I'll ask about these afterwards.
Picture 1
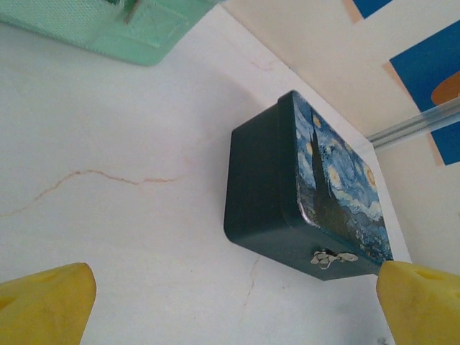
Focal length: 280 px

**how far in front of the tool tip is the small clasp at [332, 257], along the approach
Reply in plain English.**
Close to 114 mm.

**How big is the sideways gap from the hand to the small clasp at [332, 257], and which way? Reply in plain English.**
Best guess: 84 mm to the right.

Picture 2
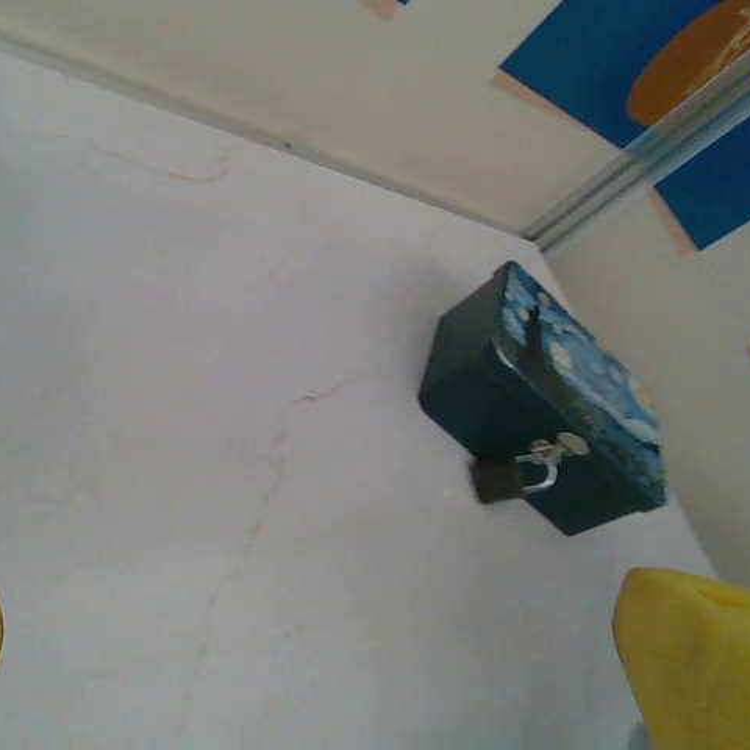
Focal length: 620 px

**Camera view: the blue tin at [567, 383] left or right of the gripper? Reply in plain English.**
It's right for the blue tin at [567, 383].

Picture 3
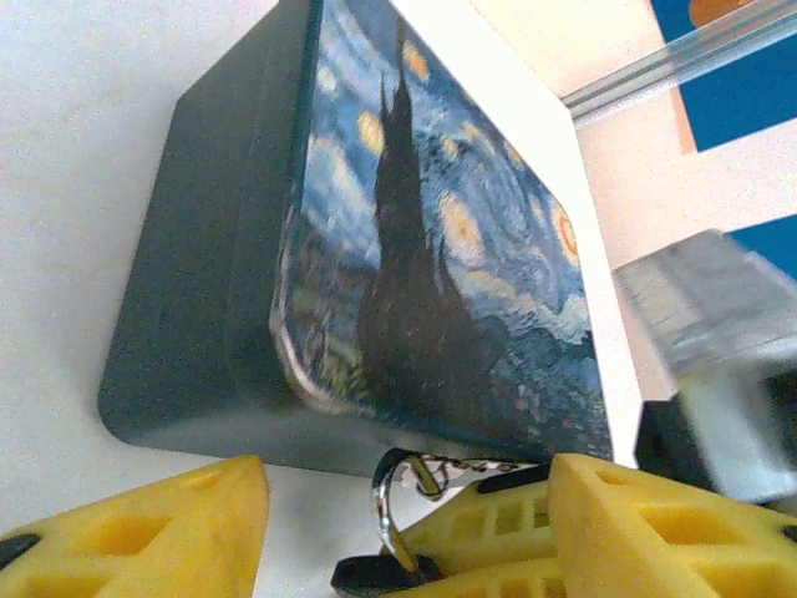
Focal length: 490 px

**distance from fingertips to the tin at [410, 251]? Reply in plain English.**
Close to 53 mm.

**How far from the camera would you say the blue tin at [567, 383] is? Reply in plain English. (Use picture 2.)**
That's 419 mm.

